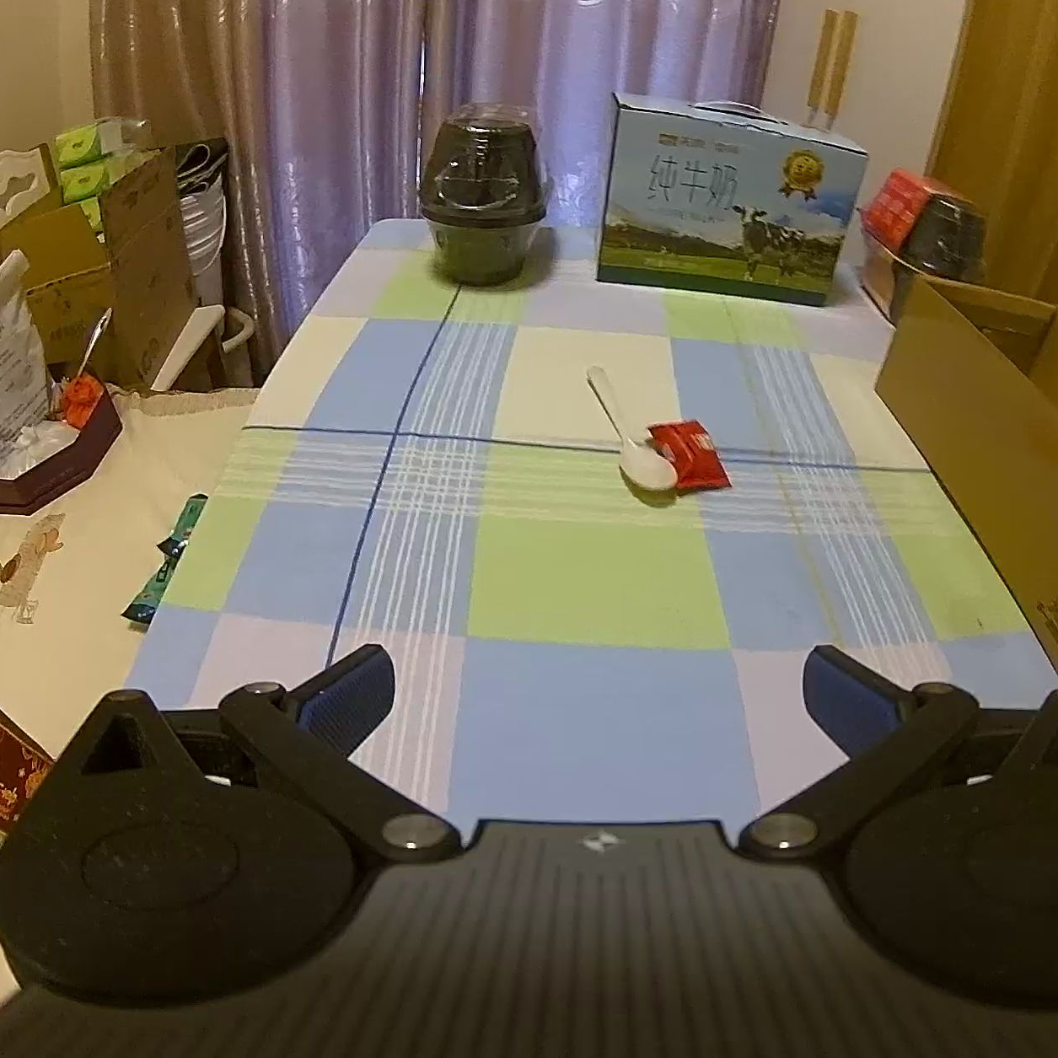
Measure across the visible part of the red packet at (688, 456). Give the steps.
True size ~ 5.4 cm
Edge pixels: (674, 422), (702, 489)
Size in the image = sqrt((702 - 674)**2 + (489 - 422)**2) = 73 px
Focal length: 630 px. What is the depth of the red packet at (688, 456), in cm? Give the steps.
Distance from the camera = focal length * true size / size in the image = 630 * 5.4 / 73 = 46.6 cm
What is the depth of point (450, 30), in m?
1.14
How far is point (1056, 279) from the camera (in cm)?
85.1
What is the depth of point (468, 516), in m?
0.40
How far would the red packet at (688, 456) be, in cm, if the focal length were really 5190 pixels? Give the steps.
Distance from the camera = focal length * true size / size in the image = 5190 * 5.4 / 73 = 383.9 cm
